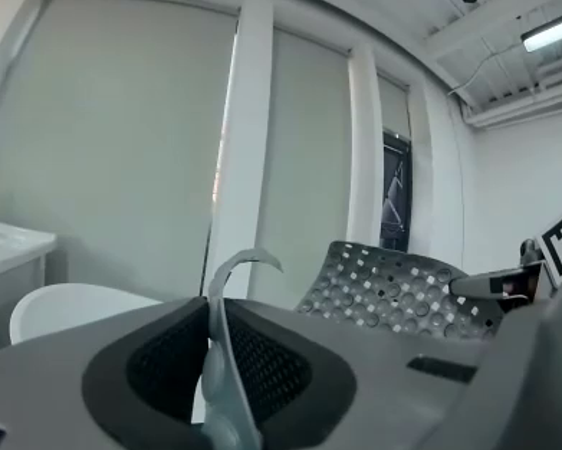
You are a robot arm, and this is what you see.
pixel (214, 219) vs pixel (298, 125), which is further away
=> Given pixel (214, 219) and pixel (298, 125), the farther one from the lens is pixel (298, 125).
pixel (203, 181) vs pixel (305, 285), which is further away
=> Given pixel (203, 181) and pixel (305, 285), the farther one from the lens is pixel (305, 285).
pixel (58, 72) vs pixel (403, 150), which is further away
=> Given pixel (58, 72) and pixel (403, 150), the farther one from the lens is pixel (403, 150).
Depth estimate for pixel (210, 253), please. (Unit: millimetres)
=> Pixel (210, 253) lies at roughly 1153mm from the camera.
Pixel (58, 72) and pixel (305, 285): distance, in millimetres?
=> The estimated distance from pixel (305, 285) to pixel (58, 72) is 2139mm.
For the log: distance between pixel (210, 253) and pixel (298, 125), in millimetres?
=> As the crow flies, pixel (210, 253) to pixel (298, 125) is 1025mm.
